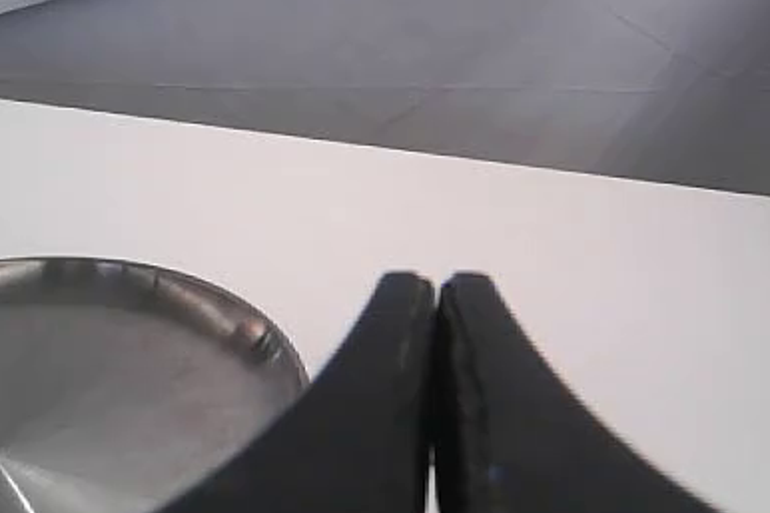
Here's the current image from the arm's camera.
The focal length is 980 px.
the empty plate at x=6, y=380 from gripper fingertips: 0.391 m
